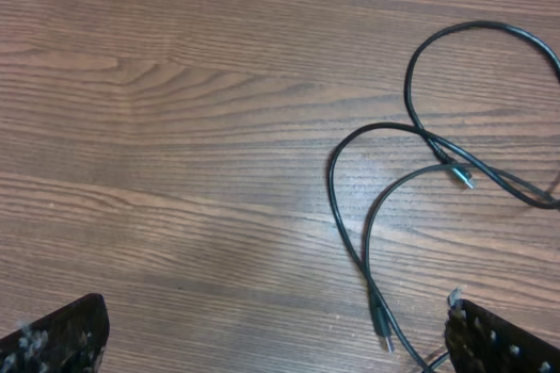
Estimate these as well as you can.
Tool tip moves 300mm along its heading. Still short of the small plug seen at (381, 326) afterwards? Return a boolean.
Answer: false
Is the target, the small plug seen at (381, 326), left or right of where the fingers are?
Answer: right
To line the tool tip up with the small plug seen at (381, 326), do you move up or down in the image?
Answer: down
